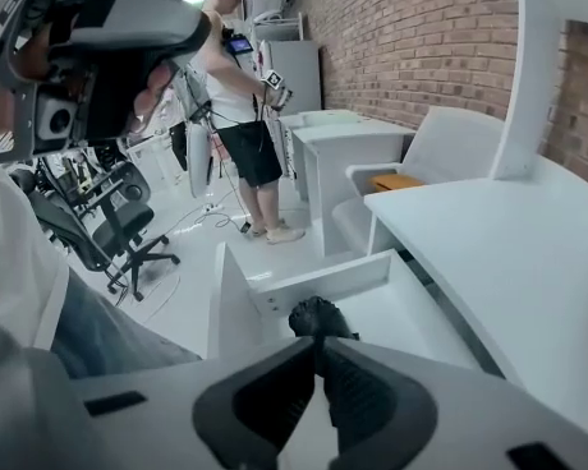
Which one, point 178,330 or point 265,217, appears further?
point 265,217

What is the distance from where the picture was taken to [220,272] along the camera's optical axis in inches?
9.69

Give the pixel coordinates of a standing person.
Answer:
(240, 84)

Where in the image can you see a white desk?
(546, 291)

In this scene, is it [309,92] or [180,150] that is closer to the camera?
[309,92]

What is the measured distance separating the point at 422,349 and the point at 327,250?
0.908m

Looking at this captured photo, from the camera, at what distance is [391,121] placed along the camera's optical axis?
99.5 centimetres

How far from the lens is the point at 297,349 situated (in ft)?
0.283

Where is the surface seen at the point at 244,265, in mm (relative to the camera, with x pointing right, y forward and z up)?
(-329, 1276, -197)

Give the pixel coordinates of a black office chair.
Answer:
[110,221]

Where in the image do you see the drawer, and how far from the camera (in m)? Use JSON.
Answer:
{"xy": [278, 288], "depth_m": 0.337}

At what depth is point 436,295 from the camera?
284 mm

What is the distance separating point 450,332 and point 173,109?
3750 millimetres

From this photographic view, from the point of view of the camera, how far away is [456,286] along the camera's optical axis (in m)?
0.143

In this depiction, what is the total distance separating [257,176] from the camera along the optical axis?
1050 mm

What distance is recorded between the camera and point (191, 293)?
1160 millimetres

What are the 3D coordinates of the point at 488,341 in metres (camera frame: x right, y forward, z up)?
(0.158, 0.099, -0.087)

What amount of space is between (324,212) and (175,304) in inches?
42.00

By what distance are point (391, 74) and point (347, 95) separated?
0.639m

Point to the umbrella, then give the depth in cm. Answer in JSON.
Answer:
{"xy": [317, 317], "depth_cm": 28.3}

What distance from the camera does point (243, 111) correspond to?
0.853 metres

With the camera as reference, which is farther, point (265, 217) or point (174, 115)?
point (174, 115)
